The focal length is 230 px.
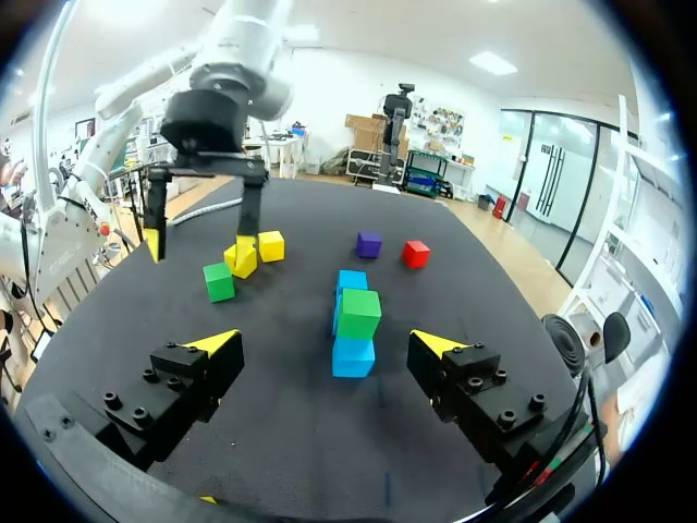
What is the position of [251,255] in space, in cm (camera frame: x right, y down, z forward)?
(-10.2, 0.3, 27.3)

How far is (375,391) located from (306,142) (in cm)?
419.3

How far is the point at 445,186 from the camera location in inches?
154.01

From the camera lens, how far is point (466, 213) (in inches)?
133.79

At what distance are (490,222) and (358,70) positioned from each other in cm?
359.8

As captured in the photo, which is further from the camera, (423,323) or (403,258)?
(403,258)

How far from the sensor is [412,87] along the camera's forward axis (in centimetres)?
192.2

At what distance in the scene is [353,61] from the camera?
10.353 ft

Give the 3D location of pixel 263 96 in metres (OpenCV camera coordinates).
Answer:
(-0.082, -0.183, 0.214)

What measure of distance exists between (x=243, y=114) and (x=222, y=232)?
0.771ft

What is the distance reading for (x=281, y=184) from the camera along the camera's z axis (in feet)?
2.033

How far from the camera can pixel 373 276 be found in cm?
31.1

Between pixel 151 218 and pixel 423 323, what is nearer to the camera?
pixel 151 218

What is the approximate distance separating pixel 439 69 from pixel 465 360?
16.723 ft

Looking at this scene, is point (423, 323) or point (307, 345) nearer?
point (307, 345)

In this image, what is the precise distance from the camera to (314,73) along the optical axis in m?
3.304

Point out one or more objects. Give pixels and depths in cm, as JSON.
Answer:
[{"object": "green cube", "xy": [358, 312], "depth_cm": 16.8}, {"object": "purple cube", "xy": [369, 243], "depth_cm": 33.8}]

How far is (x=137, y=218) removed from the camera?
3.732ft
